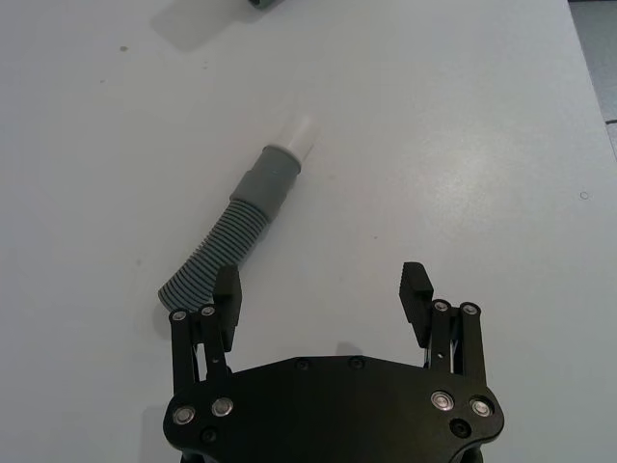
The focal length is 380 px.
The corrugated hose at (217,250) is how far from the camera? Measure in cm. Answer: 17.6 centimetres
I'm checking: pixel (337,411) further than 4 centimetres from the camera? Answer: Yes
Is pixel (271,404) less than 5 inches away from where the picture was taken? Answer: Yes
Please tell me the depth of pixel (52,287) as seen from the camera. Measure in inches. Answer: 7.2 inches
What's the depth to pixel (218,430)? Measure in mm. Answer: 90 millimetres
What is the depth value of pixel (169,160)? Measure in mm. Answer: 226 millimetres
